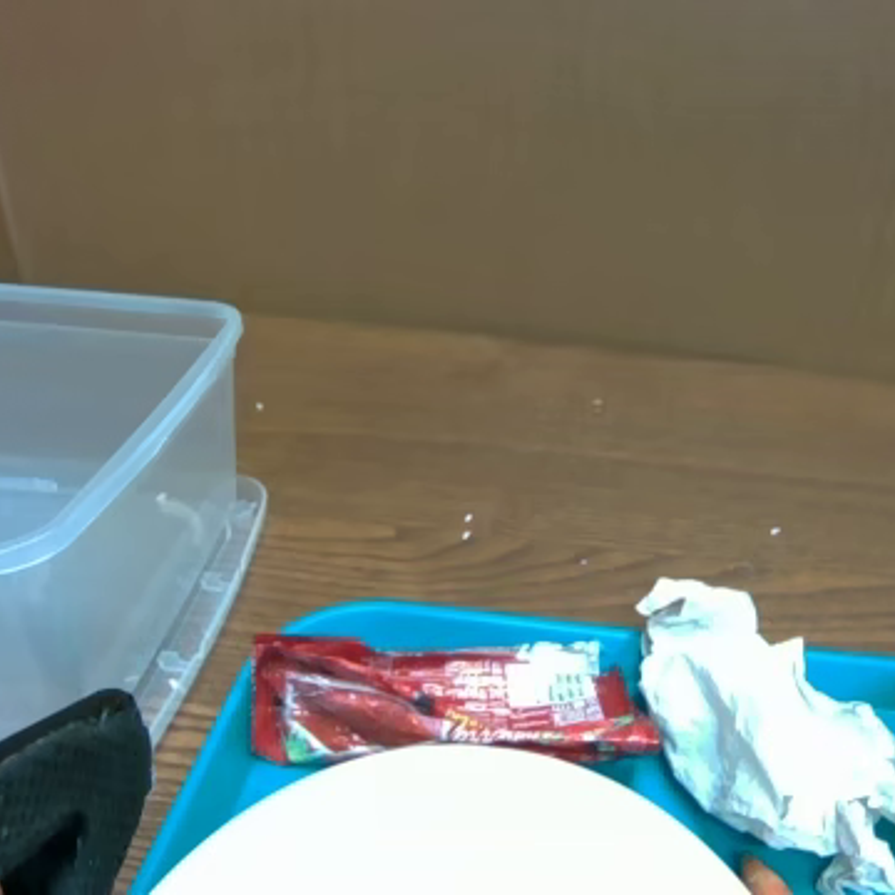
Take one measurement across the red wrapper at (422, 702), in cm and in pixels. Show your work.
Real size ≈ 13.6 cm
Opposite edges: (255, 698), (638, 709)
Size in pixels = sqrt((638 - 255)^2 + (709 - 698)^2) = 383 px
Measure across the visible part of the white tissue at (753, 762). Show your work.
Real size ≈ 5.6 cm
Opposite edges: (708, 810), (820, 694)
Size in pixels = sqrt((820 - 708)^2 + (810 - 694)^2) = 161 px
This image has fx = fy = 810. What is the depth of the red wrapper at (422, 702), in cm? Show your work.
Depth = focal length * real size / size in pixels = 810 * 13.6 / 383 = 28.8 cm
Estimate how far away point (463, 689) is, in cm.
29.3
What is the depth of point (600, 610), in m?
0.363
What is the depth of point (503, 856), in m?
0.248
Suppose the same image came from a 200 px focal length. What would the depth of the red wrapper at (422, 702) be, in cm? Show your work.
Depth = focal length * real size / size in pixels = 200 * 13.6 / 383 = 7.1 cm
